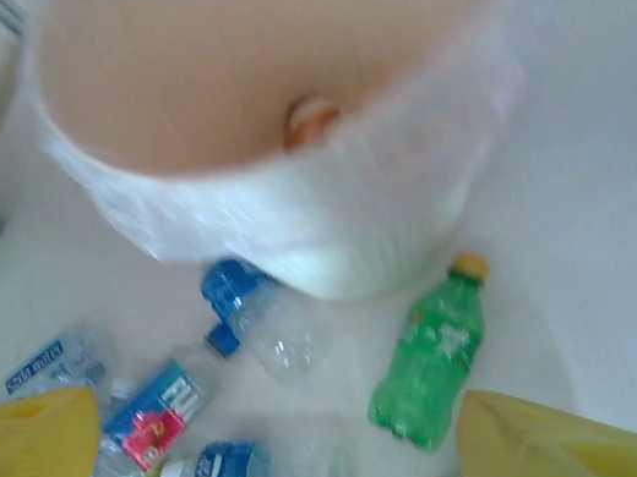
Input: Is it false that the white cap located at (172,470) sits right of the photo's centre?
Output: yes
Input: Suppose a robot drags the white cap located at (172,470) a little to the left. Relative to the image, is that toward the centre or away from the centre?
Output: away from the centre
